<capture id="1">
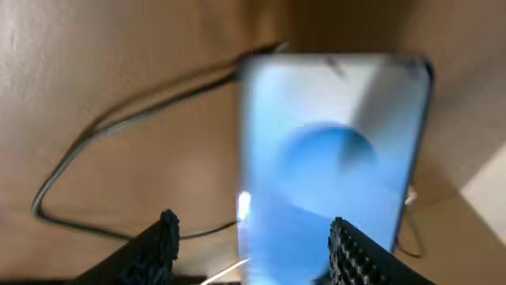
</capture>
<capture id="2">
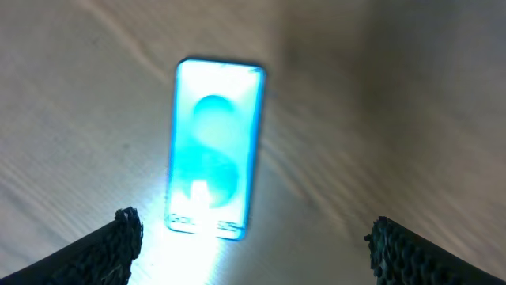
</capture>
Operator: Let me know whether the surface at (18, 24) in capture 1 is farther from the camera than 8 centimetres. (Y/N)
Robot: Y
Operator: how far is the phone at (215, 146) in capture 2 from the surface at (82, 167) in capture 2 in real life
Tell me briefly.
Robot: Best guess: 13.6 centimetres.
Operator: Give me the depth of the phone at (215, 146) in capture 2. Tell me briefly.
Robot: 22.8 centimetres or so.
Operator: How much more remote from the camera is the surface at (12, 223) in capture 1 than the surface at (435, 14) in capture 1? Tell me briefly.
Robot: 5.2 centimetres behind.
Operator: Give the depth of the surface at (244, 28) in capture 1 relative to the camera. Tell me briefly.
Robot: Approximately 13.7 centimetres.
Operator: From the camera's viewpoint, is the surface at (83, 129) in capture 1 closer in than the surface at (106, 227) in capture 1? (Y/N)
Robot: Y
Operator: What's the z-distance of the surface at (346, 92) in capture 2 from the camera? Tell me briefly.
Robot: Approximately 22.6 centimetres.
